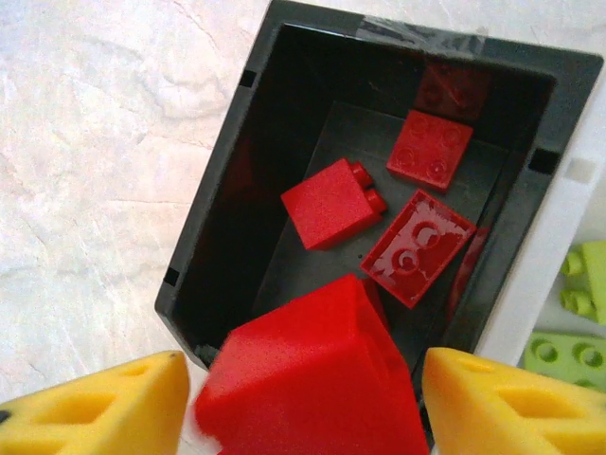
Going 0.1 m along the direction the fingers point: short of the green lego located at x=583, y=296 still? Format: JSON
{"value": false}

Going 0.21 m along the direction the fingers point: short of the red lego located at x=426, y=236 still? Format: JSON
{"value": false}

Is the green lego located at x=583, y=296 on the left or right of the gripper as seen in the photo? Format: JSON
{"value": "right"}

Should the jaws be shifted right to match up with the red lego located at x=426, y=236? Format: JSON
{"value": true}

